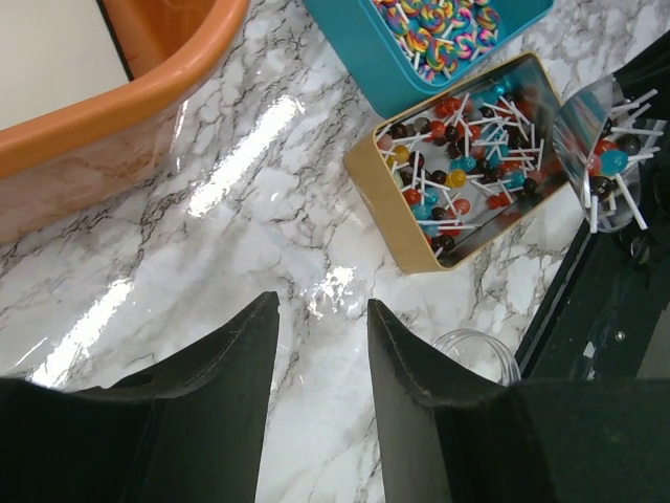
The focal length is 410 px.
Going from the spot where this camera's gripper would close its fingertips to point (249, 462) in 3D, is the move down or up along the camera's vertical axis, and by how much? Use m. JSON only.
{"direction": "down", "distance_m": 0.035}

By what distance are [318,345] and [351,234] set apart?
0.287ft

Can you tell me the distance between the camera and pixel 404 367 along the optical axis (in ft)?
0.279

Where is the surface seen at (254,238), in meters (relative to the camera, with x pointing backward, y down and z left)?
(-0.290, -0.013, 0.058)

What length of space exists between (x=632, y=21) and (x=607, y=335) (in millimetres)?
378

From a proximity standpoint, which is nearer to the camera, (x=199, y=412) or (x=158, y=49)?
(x=199, y=412)

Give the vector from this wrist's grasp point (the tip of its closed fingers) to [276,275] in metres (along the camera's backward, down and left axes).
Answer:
(-0.144, -0.005, 0.037)

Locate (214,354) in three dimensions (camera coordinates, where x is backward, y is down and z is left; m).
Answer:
(-0.093, 0.022, 0.028)

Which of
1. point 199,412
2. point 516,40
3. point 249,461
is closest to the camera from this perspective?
point 199,412

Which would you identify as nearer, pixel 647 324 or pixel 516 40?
pixel 516 40

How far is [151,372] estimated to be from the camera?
0.083 metres

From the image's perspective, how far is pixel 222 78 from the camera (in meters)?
0.290

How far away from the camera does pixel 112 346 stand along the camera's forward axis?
0.250 metres

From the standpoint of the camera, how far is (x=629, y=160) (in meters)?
0.230

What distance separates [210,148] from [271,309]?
0.179 meters

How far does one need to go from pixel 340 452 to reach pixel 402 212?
18.1 cm

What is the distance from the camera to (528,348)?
1.252 feet

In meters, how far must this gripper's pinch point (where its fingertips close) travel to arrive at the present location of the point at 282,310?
0.149

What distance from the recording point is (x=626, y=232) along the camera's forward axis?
17.40 inches

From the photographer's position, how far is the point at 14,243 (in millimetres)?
235

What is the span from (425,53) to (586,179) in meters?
0.181

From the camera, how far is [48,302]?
23.9 centimetres

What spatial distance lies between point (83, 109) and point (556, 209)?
0.418 m

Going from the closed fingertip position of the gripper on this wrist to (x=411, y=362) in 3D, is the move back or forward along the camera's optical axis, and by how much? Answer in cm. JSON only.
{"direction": "back", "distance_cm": 6.1}

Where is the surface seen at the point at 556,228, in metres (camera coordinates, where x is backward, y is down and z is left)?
(-0.408, -0.028, -0.219)

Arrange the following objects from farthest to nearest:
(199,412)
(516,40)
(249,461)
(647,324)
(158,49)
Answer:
(647,324) > (516,40) > (158,49) > (249,461) > (199,412)

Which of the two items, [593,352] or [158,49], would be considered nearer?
[158,49]
